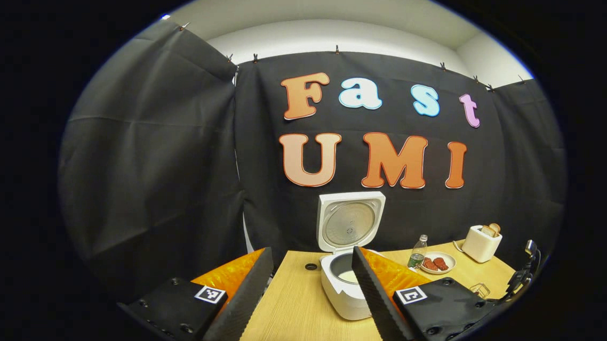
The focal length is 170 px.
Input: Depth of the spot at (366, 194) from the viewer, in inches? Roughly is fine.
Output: ~21 inches
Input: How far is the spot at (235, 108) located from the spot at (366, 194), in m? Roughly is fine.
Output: ~0.95 meters
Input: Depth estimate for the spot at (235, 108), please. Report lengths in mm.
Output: ~968 millimeters
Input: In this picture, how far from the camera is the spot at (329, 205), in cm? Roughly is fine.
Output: ~49 centimeters
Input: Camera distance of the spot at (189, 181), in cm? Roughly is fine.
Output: ~63 centimeters
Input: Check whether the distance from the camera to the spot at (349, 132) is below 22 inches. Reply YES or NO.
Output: NO
